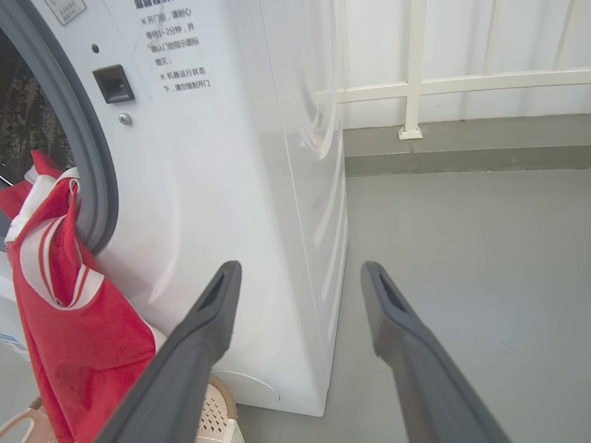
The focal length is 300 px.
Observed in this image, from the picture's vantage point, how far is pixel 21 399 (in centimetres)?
51.3

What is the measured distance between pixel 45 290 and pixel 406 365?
0.312 meters

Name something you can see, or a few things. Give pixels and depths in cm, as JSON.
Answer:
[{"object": "white railing", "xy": [415, 80], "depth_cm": 83.0}]

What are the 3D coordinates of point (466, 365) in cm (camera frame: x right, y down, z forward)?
(25.3, 21.3, 44.2)

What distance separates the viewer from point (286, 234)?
227mm

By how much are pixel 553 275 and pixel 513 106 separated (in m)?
0.608

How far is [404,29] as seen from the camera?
2.583ft

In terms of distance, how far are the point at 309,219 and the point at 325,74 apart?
19.1 centimetres

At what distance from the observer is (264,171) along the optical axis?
185 mm

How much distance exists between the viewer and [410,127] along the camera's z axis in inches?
35.58

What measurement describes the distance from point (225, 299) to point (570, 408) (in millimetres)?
521

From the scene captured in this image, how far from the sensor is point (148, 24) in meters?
0.145

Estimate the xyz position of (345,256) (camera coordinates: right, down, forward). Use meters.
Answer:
(0.107, 0.074, 0.646)

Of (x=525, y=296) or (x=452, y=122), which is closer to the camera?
(x=525, y=296)

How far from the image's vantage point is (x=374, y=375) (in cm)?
45.3

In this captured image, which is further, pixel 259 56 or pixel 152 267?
pixel 152 267

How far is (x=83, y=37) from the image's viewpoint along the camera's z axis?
174 millimetres

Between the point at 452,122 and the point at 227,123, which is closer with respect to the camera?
the point at 227,123
